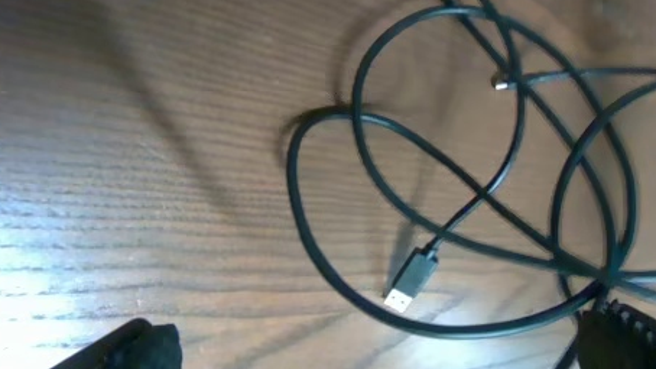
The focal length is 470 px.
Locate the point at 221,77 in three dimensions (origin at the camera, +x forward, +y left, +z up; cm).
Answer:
(18.3, 4.0, 4.1)

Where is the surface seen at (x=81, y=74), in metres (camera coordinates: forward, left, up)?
(0.157, 0.078, 0.035)

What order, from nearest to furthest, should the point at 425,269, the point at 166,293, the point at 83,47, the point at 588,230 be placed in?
the point at 83,47
the point at 166,293
the point at 425,269
the point at 588,230

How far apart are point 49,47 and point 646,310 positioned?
0.715m

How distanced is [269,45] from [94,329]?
125mm

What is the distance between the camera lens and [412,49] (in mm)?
235

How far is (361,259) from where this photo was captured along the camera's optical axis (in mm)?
253

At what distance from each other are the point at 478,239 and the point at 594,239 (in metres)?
0.201

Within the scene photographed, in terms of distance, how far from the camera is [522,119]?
304mm

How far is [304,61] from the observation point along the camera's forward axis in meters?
0.201

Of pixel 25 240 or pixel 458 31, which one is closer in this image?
pixel 25 240

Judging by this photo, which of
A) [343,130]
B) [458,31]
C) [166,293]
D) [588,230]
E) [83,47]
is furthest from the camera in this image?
[588,230]

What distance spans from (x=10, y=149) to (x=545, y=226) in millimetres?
352

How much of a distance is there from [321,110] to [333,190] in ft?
0.130

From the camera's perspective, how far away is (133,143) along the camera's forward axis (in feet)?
0.562

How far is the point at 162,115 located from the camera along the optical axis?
0.174 meters

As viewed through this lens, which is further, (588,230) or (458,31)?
(588,230)

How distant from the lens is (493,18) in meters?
0.263

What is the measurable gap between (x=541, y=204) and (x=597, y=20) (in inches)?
5.89

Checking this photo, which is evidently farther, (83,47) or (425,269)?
(425,269)

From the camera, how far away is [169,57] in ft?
0.558

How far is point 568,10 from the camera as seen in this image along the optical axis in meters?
0.312

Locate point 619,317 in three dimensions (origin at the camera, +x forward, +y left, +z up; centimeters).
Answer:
(8.3, -5.5, -2.5)
